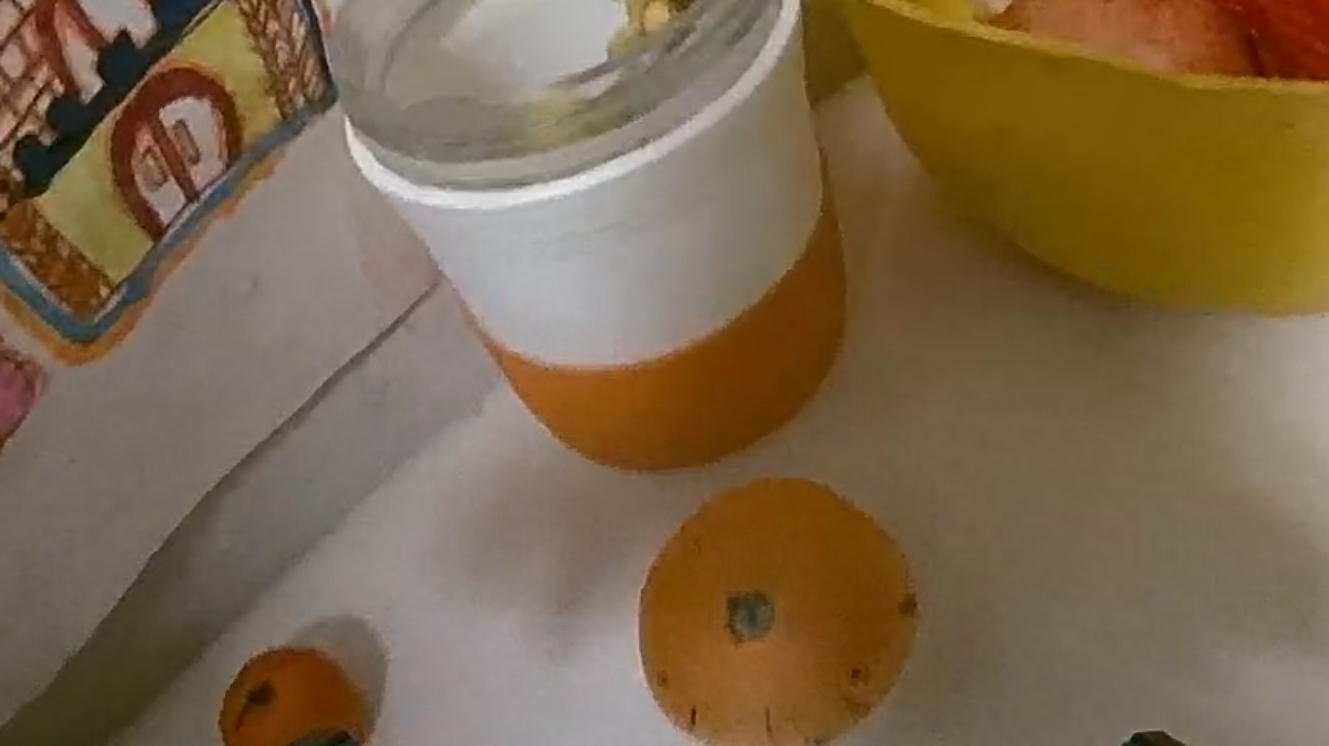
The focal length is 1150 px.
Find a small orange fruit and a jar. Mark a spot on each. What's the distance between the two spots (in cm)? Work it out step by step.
Small orange fruit: at (773, 604), depth ≈ 18.1 cm
Jar: at (629, 224), depth ≈ 17.9 cm
Gap in the image plane ≈ 6.5 cm
Depth gap = 18.1 - 17.9 = 0.2 cm
Distance = sqrt(gap in the image plane^2 + depth gap^2) = sqrt(6.5^2 + 0.2^2) = 6.5 cm
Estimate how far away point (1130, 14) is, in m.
0.209
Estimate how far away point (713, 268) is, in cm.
19.5
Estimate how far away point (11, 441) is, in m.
0.179
